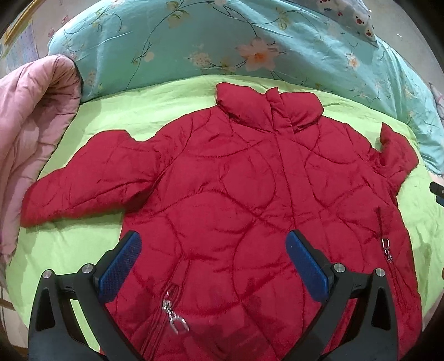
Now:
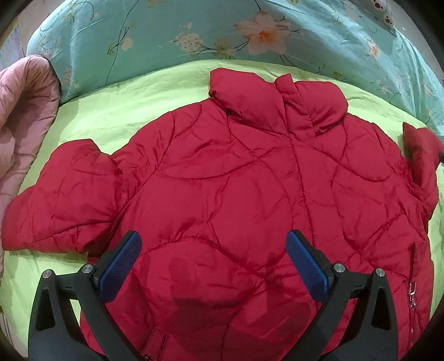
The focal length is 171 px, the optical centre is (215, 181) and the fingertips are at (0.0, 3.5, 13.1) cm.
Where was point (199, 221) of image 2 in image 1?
[214, 180]
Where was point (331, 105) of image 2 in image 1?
[307, 110]
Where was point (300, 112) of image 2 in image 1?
[282, 115]
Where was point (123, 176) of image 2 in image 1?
[160, 153]
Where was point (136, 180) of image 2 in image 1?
[170, 156]
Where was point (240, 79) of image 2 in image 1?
[239, 91]
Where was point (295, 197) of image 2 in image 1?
[277, 170]
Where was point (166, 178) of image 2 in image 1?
[190, 155]
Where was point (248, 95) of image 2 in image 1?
[245, 102]
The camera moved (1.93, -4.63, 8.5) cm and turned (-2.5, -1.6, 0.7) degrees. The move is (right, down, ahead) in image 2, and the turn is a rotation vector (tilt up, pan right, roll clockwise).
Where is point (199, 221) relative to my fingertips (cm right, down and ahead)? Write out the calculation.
Same point in image 1: (214, 180)
Lens distortion: small
Corrected for the turn = (214, 180) rotated by (2.5, 1.6, -0.7) degrees = (219, 173)
Parallax in y = 173 - 221 = -48 px
Pixels from centre = 173 - 181 = -8 px
Depth = (focal length · move down - pixels from centre · move ahead) / parallax = (171 · (-4.63) - (-8) · 8.5) / (-48) = (-791.73 - (-68)) / (-48) = -723.73 / (-48) = 15.1 cm
Right of the camera = (x - centre x) · depth / focal length = (199 - 215) · 15.1 / 171 = -1.4 cm
Down from the camera = (y - centre y) · depth / focal length = (221 - 181) · 15.1 / 171 = 3.5 cm
Offset = (right, down, depth) - fingertips = (-1.4, 3.5, 15.1) - (0.0, 3.5, 13.1) = (-1.4, 0.0, 2.0) cm
Is that point where the fingertips would close? no
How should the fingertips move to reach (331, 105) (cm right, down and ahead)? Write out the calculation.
Same point in image 1: (307, 110)
Lens distortion: too large to triangulate
Estimated depth ≈ 20.5 cm
Right of the camera ≈ 18.4 cm
Down from the camera ≈ -12.1 cm
Offset = (right, down, depth) - fingertips = (18.4, -12.1, 20.5) - (0.0, 3.5, 13.1) = (18.4, -15.6, 7.4) cm
Is that point where the fingertips would close? no
